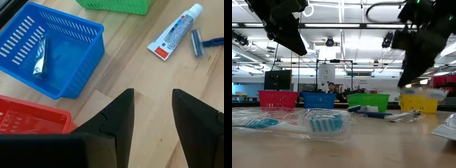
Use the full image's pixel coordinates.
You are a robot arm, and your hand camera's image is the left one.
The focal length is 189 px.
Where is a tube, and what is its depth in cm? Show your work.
Location: (175, 32)
Edge pixels: (156, 54), (196, 3)
Size in the image = √((196 − 156)² + (54 − 3)²) = 65 px
Actual size ≈ 10.1 cm
Distance = focal length × actual size ÷ size in the image = 189 × 10.1 ÷ 65 = 29.4 cm
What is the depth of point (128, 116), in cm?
8.1
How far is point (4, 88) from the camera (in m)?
0.31
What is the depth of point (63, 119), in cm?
23.4
